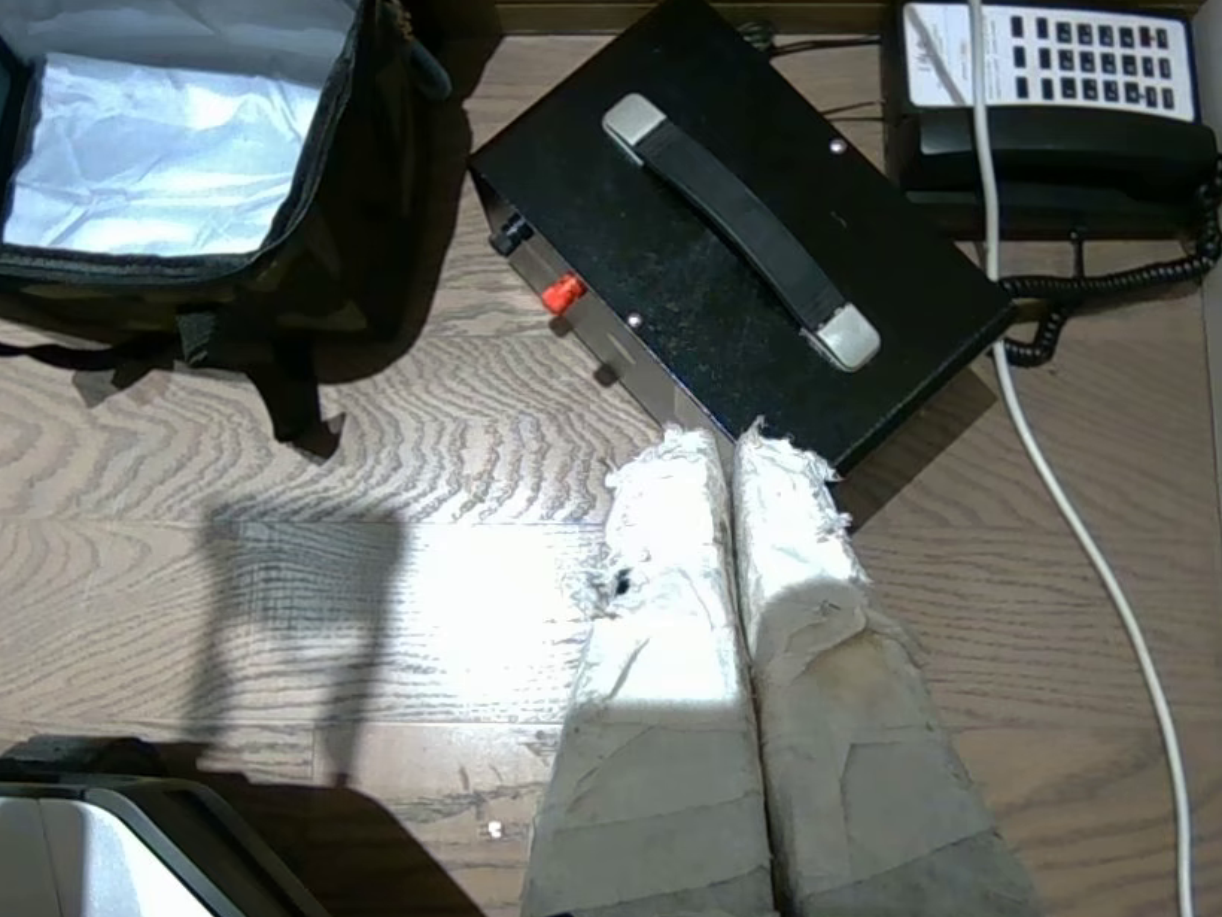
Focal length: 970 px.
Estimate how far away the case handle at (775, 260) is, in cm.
54.6
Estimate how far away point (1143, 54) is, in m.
0.66
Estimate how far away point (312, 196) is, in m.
0.52
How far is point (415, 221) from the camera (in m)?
0.69
